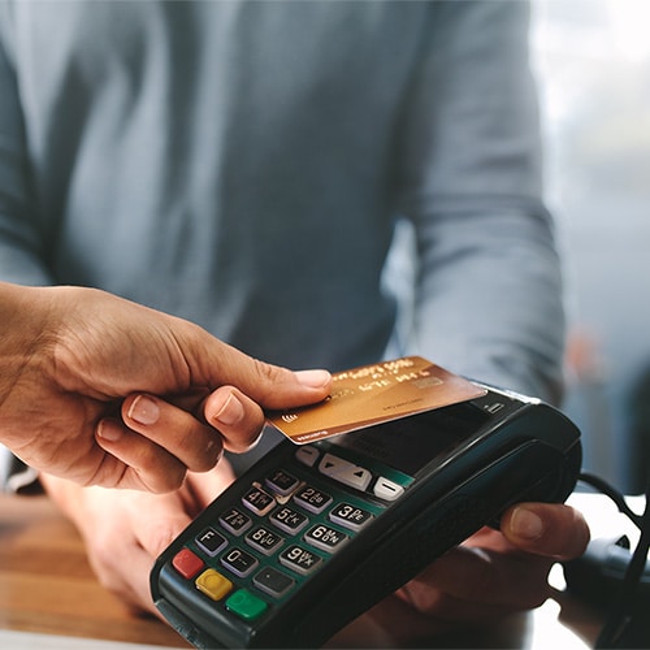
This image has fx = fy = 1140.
The camera sees the payment terminal keypad at a depth of 41.1 cm.
